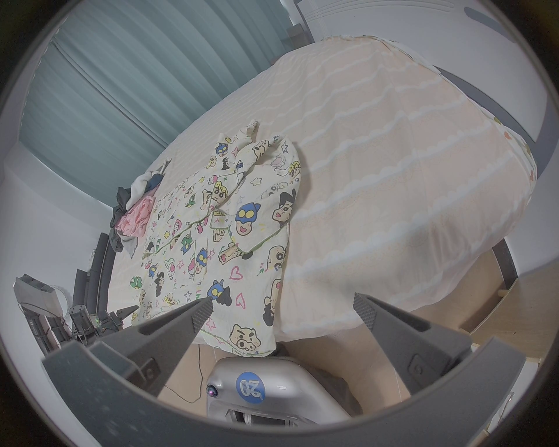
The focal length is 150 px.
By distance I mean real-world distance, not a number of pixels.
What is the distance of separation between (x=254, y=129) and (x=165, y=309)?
20.22 inches

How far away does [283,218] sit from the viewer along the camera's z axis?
21.4cm

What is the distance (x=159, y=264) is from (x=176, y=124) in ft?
5.233

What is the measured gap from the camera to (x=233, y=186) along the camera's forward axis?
0.309 m

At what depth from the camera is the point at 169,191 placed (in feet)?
1.753

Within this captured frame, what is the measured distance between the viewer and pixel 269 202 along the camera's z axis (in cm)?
20.4

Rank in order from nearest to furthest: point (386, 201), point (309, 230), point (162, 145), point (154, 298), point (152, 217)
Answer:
point (386, 201), point (309, 230), point (154, 298), point (152, 217), point (162, 145)

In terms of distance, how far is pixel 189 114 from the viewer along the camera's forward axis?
45.72 inches

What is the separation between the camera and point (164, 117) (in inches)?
42.43

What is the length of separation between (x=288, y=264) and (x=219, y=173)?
300 millimetres

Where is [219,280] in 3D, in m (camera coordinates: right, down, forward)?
(-0.098, 0.093, 0.227)

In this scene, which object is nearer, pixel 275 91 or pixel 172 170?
pixel 275 91

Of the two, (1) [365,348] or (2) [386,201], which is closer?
(2) [386,201]

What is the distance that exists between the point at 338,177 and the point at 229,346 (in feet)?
1.038

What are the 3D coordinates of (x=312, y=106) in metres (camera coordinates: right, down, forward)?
(0.079, -0.275, 0.295)

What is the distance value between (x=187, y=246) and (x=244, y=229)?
0.616 feet

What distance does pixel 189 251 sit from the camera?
303mm

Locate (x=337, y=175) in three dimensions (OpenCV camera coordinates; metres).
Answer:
(0.087, -0.071, 0.210)

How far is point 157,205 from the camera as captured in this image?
0.520m

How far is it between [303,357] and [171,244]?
59.9 cm

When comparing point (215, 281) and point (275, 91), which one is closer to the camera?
point (215, 281)

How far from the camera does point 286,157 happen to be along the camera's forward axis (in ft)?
0.893

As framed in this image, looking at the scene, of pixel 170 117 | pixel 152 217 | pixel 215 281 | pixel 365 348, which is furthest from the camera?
pixel 170 117
